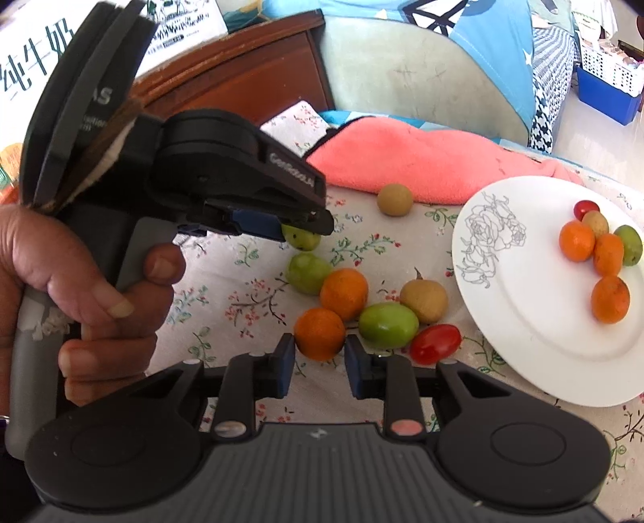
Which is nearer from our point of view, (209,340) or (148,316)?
(148,316)

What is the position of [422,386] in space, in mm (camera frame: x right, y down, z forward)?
(33, 36, 86)

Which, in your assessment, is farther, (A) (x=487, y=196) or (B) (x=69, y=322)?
(A) (x=487, y=196)

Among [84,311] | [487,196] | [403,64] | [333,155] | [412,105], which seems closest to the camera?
[84,311]

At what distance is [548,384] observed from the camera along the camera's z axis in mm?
116

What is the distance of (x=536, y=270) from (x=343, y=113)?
356 millimetres

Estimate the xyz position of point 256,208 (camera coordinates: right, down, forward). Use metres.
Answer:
(-0.030, -0.031, 0.144)

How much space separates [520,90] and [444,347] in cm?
31.4

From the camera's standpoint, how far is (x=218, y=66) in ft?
0.94

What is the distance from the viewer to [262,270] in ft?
0.80

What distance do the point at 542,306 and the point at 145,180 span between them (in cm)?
22.5

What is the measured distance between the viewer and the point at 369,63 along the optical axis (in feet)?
1.16

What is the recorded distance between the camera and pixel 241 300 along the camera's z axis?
22.8 centimetres

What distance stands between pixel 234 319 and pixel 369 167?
0.589 ft

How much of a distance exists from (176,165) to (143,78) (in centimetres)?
25.0

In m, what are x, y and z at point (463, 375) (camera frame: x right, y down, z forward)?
(0.043, 0.031, 0.077)

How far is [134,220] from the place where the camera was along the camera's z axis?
10.8 cm

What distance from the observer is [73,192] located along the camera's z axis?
78 millimetres

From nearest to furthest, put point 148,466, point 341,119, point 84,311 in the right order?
point 148,466, point 84,311, point 341,119

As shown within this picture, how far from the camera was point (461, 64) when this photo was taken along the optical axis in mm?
265

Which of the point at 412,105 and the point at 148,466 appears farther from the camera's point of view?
the point at 412,105

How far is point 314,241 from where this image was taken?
8.71 inches

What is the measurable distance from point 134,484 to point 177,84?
34.8 centimetres
